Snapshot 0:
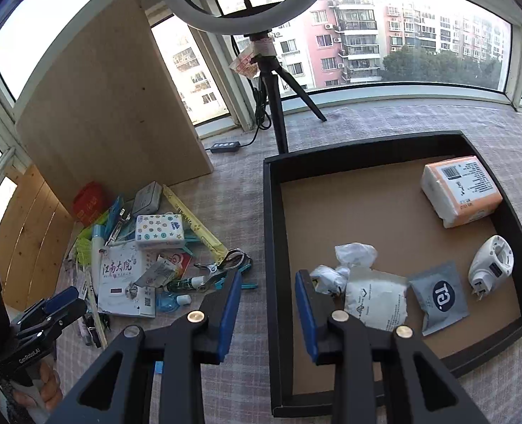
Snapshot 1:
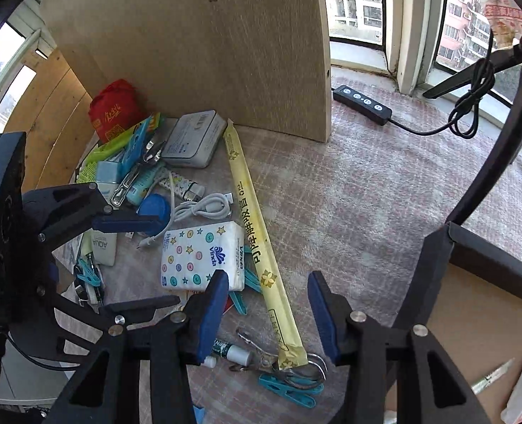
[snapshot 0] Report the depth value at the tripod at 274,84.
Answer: Looks like 29.2 centimeters.
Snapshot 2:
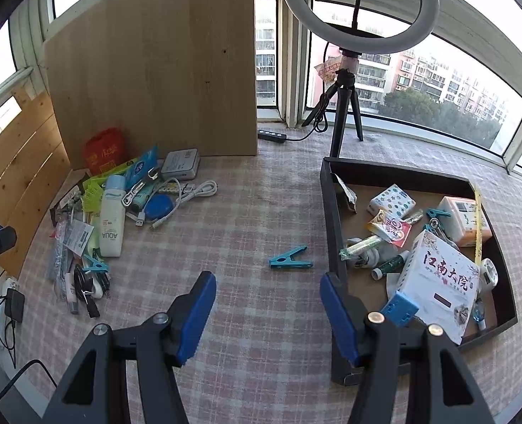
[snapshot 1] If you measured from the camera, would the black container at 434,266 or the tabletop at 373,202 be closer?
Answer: The black container sits closer.
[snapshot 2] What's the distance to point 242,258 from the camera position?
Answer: Around 28.9 centimeters.
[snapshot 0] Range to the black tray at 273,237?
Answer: About 23.9 centimeters from the camera.
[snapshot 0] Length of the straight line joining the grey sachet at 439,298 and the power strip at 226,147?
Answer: Roughly 43.5 centimeters.
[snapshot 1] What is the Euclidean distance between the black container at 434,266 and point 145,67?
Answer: I'd say 36.1 centimeters.
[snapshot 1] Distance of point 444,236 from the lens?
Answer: 10.7 centimeters, roughly.
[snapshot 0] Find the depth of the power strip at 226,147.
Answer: Somewhere near 42.6 centimeters.
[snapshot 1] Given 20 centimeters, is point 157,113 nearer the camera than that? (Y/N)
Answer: N.
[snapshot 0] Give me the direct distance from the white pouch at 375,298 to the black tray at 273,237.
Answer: My estimate is 12.8 centimeters.
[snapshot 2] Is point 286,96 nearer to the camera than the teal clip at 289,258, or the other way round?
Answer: Looks like the teal clip at 289,258.
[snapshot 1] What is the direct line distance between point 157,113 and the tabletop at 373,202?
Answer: It's about 31.5 centimeters.
